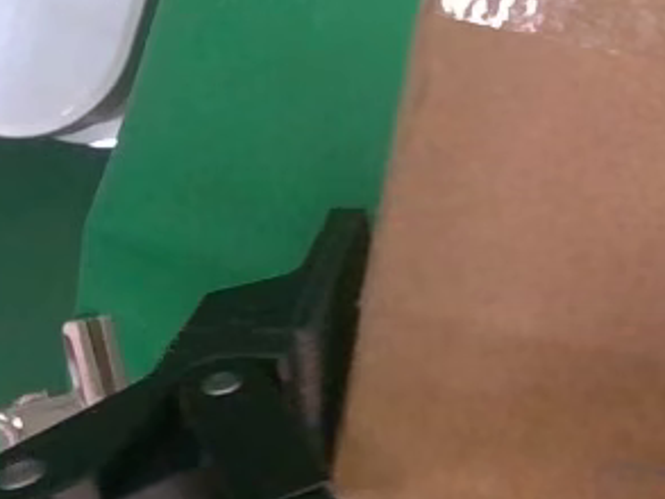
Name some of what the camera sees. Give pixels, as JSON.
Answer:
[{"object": "cardboard box", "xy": [618, 130]}]

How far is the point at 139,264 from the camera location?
0.43 meters

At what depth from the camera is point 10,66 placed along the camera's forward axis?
32.50 inches

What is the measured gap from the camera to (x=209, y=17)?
0.42 m

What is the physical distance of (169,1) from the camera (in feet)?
1.38

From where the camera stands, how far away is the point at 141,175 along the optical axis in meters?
0.43

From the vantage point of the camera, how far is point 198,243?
16.66 inches

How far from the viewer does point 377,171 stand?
398 mm

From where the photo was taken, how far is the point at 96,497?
0.11 m
